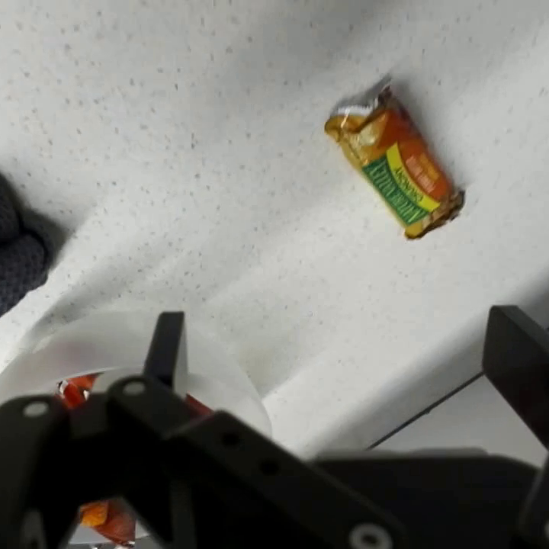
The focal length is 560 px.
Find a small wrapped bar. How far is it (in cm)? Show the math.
Position in the image: (400, 171)
Endpoints: (366, 179), (426, 141)
Apparent span = √((426 - 366)² + (179 - 141)²) = 71 px
Real span ≈ 4.0 cm
Depth = focal length · real span / apparent span = 560 · 4.0 / 71 = 31.5 cm
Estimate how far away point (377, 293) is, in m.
0.417
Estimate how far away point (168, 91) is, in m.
0.289
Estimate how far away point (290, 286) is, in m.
0.395
